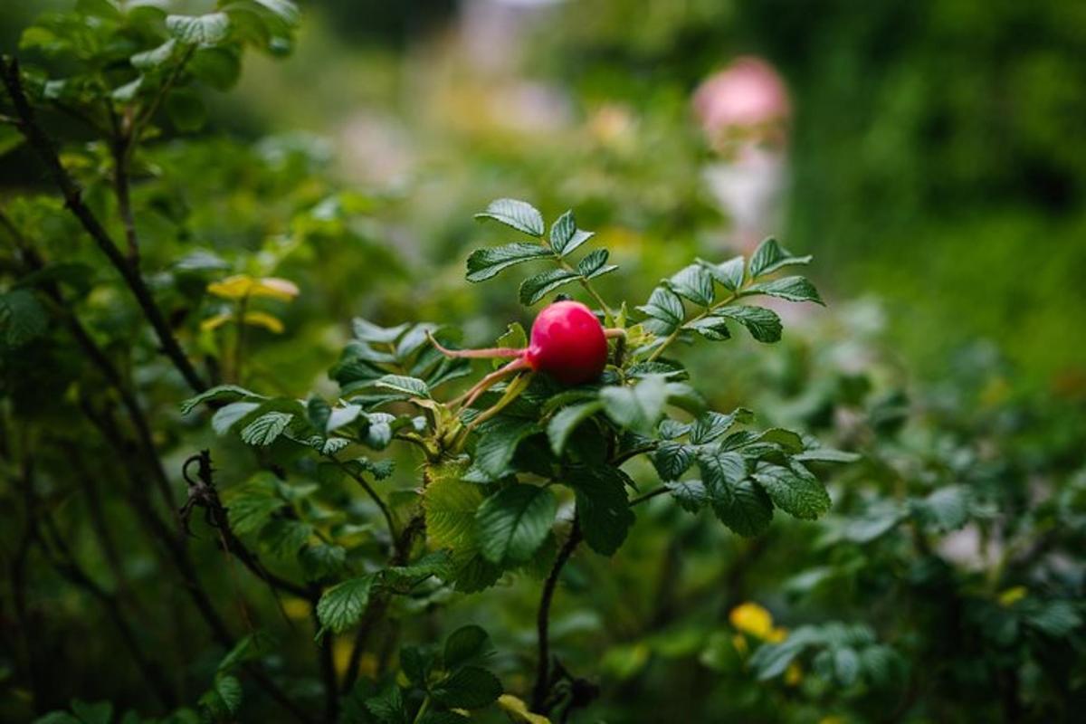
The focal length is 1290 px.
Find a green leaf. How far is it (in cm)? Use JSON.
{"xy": [602, 507], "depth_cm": 40.9}
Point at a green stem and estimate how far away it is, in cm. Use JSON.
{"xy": [693, 319], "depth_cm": 43.3}
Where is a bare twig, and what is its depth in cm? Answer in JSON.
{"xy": [545, 621], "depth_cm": 46.7}
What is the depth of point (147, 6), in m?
0.49
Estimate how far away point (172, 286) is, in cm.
54.1
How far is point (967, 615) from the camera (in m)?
0.52
